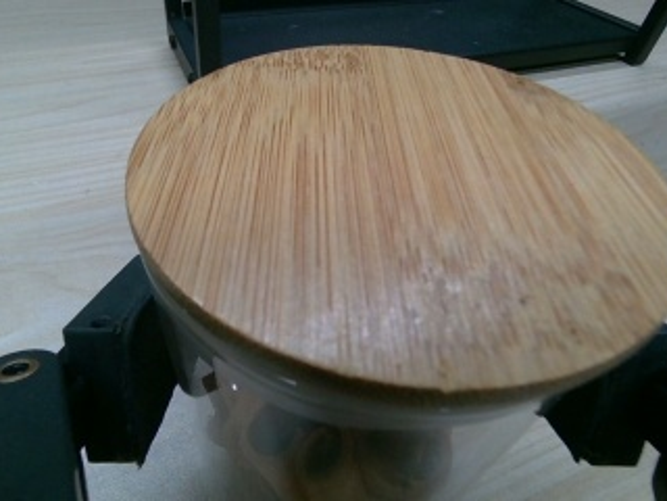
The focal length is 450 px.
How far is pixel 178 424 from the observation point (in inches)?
4.27

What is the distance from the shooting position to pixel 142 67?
26.2 cm

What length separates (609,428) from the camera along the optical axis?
0.072 metres

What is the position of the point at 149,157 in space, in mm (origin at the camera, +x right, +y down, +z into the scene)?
(-27, -13, 63)

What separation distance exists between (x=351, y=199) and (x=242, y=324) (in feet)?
0.077

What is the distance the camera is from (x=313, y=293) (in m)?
0.050

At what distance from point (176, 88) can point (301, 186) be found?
8.67 inches

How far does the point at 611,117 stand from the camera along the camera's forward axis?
26.6 centimetres

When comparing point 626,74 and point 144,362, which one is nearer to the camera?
point 144,362

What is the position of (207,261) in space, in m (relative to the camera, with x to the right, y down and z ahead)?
(-0.015, 0.001, 0.051)

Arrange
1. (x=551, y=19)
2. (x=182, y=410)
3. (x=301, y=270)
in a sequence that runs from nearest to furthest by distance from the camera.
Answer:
1. (x=301, y=270)
2. (x=182, y=410)
3. (x=551, y=19)

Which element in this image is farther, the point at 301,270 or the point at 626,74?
the point at 626,74

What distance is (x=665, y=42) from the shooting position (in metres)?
0.361

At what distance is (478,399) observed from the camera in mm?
44

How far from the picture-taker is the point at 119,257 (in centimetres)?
15.7

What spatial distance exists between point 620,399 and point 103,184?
18.7 cm

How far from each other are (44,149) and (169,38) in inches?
4.54
